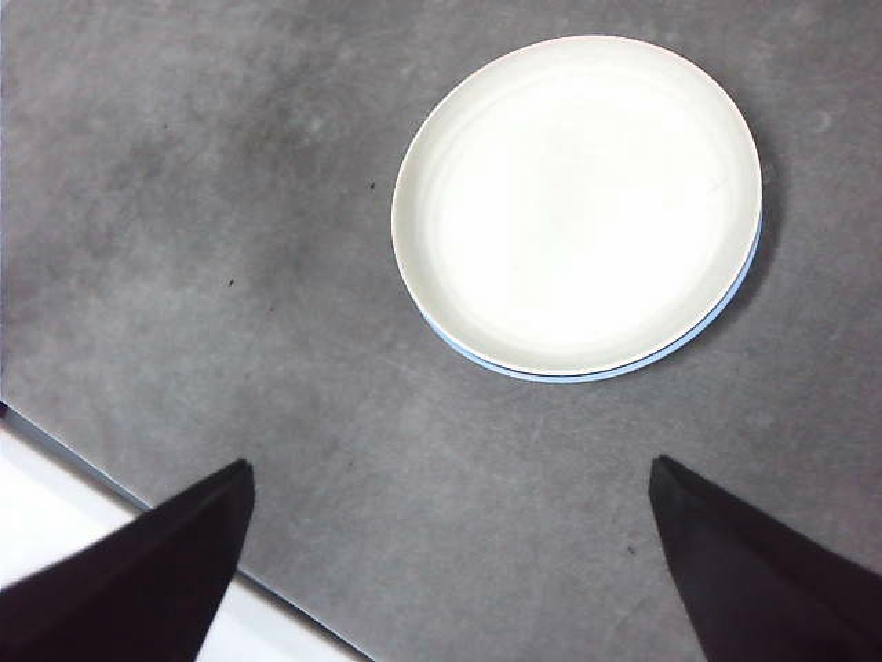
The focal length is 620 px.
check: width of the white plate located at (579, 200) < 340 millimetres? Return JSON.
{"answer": true}

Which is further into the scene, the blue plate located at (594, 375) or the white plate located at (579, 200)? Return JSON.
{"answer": "white plate"}

